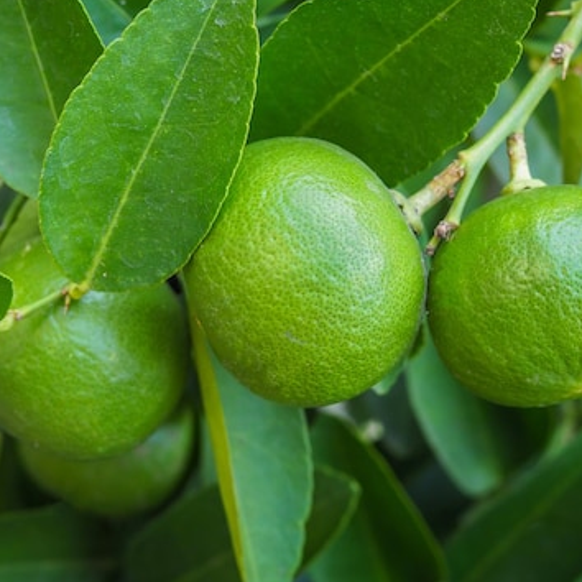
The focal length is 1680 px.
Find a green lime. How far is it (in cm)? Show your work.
Position in the image: (306, 277)
Edge pixels: (296, 138), (319, 405)
Apparent size = √((319 - 296)² + (405 - 138)²) = 268 px
Real size ≈ 5.0 cm
Distance = focal length · real size / apparent size = 1680 · 5.0 / 268 = 31.3 cm
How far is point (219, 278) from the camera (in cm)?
31.3
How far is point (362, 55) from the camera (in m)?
0.330
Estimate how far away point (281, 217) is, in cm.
31.0
